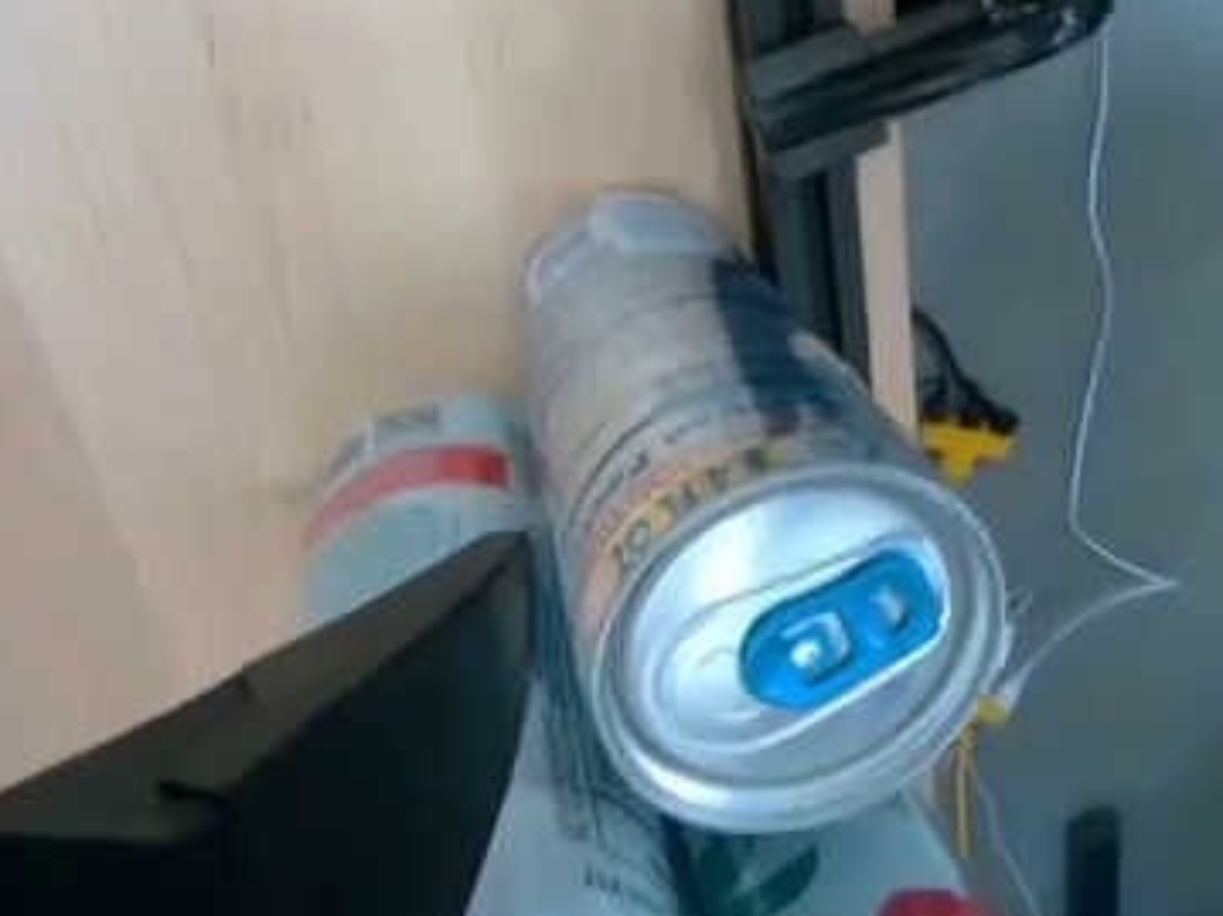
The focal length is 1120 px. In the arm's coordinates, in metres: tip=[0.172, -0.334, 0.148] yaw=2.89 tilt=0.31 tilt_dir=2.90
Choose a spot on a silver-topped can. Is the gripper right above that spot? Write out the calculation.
Silver-topped can: at (781, 580)
Spot straight below the gripper: (807, 504)
Gap right in the image ≈ -0.004 m
Gap up in the image ≈ -0.009 m
Image right, in the arm's axes = (cos(yaw), sin(yaw)) = (cos(2.89), sin(2.89)) = (-0.969, 0.249)
Image up, in the arm's axes = (-sin(yaw), cos(yaw)) = (-0.249, -0.969)
Move = gap right × image right + gap up × image up = -0.004 × (-0.969, 0.249) + (-0.009) × (-0.249, -0.969) = (0.006, 0.008) m
Target = tip + move = (0.172, -0.334) + (0.006, 0.008) = (0.178, -0.326) m
Distance to move = √(0.006² + 0.008²) = 0.010 m
Lined up (within 0.02 m)? 0.010 < 0.02, so yes
